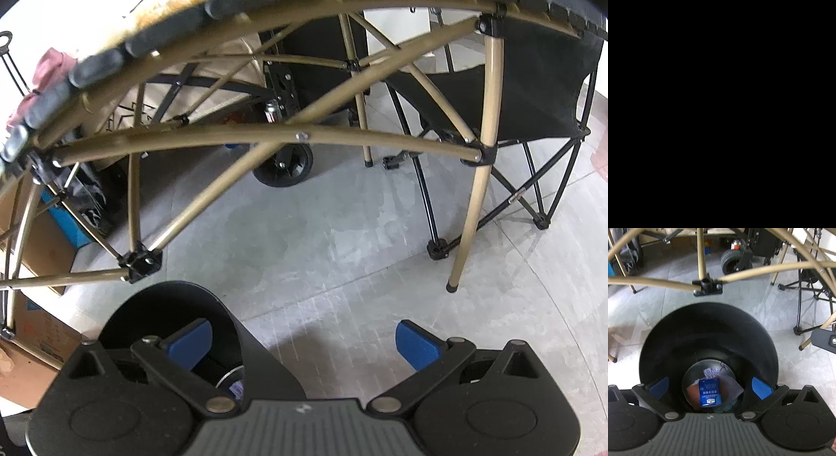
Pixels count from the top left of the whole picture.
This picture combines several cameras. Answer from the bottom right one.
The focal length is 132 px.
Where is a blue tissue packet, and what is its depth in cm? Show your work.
Position in the image: (710, 392)
Opposite edges: (699, 394), (720, 391)
Size in the image = √((720 − 699)² + (394 − 391)²) = 21 px
Physical size ≈ 5.5 cm
Depth = focal length × physical size / size in the image = 132 × 5.5 / 21 = 34.6 cm
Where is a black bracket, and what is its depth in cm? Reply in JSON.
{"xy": [708, 287], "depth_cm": 19.7}
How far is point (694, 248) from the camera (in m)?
0.88
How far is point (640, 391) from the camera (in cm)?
7.9
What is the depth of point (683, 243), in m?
0.88
